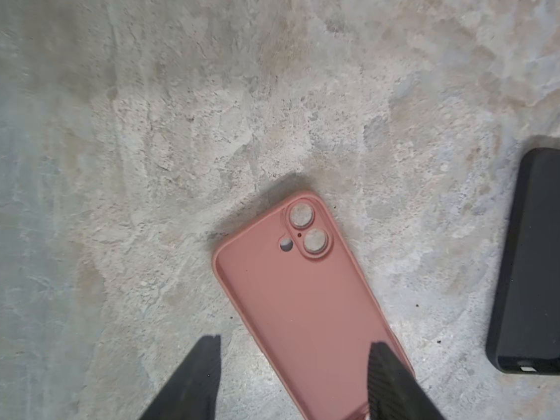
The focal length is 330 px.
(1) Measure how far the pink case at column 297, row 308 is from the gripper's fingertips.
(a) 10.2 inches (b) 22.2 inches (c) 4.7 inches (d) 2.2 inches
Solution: c
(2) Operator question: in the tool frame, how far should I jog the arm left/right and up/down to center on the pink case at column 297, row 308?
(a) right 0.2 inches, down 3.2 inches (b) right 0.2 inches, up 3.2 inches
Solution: a
